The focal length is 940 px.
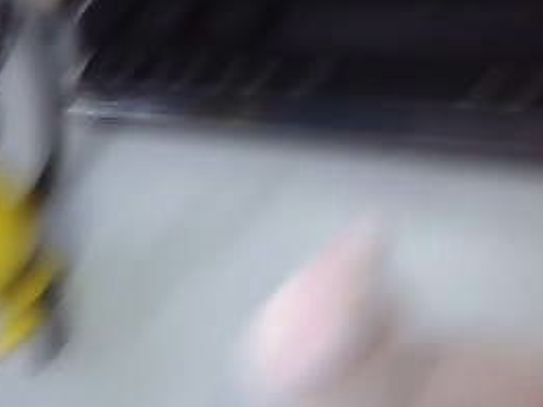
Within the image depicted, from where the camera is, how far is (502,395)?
17.2 centimetres

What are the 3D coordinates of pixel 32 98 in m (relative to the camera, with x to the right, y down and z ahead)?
(-0.081, -0.036, 0.313)

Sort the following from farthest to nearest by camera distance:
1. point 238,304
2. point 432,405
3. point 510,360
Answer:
point 238,304
point 510,360
point 432,405

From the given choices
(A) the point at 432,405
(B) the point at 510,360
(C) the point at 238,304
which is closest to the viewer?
(A) the point at 432,405

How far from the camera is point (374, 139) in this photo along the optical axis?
23.9 centimetres

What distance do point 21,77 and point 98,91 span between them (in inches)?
2.31

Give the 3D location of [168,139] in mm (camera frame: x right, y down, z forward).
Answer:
(-31, -19, 279)

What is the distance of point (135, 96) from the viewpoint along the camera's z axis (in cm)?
26.9

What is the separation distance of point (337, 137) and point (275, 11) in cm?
3.6

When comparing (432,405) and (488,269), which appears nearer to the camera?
(432,405)

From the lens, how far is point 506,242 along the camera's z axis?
22.1 centimetres

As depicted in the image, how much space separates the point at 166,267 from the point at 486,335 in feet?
0.284

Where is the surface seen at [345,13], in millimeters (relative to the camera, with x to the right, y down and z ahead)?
(18, -47, 232)

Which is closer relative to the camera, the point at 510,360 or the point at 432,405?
the point at 432,405

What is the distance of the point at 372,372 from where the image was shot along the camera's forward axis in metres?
0.159

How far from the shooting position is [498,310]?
0.696 ft

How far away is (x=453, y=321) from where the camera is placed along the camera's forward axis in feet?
0.702

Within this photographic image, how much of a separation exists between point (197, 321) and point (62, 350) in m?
0.039

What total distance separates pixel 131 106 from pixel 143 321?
0.066 metres

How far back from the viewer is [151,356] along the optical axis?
0.236 meters

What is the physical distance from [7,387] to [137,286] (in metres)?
0.044

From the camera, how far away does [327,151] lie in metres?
0.255
